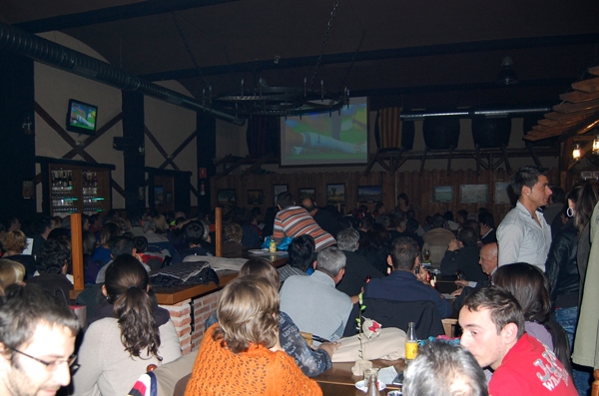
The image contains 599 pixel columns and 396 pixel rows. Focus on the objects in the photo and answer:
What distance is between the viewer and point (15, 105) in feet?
29.2

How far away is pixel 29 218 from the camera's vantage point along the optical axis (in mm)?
8789

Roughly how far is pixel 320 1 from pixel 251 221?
4469mm

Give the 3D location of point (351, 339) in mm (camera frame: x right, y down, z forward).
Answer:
(303, 820, 2875)

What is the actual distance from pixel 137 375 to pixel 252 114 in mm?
6210

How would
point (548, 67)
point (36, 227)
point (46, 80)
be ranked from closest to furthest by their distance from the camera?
point (36, 227), point (46, 80), point (548, 67)

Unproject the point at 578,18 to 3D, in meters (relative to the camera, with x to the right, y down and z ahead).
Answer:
(5.04, -3.25, 8.98)

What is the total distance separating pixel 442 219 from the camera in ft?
28.2

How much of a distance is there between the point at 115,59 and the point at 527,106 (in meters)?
9.97

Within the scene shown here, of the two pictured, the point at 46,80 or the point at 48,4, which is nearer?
the point at 48,4

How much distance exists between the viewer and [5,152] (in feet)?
28.2

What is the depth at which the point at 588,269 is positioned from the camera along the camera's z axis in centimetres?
256

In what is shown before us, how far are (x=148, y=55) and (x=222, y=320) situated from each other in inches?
405

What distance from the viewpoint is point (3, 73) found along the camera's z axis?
28.2 ft

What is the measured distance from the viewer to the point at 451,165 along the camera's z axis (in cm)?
1623

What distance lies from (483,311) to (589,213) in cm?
180

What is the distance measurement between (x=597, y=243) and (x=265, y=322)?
1756mm

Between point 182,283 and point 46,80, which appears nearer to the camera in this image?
point 182,283

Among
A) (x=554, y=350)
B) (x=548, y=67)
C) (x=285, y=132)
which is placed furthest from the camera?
(x=285, y=132)

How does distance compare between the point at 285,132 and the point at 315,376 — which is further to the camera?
the point at 285,132

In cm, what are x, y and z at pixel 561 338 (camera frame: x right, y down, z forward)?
(121, 65, 230)

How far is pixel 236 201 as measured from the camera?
54.7ft

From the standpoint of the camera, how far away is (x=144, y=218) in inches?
375
